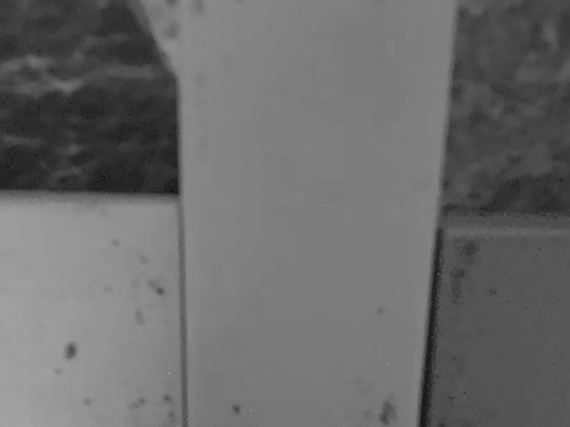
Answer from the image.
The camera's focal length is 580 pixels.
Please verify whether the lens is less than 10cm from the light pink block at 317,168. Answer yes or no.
yes
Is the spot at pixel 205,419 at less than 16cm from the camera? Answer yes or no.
yes
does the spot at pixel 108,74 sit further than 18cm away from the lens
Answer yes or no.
no
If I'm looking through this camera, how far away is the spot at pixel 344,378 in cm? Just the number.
6.7
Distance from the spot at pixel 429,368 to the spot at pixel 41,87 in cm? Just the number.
6.0
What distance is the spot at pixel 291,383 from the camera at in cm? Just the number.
6.8
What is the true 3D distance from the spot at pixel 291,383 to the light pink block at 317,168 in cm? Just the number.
2.4
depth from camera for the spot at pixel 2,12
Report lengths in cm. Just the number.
7.9
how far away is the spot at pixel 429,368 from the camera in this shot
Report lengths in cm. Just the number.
6.8
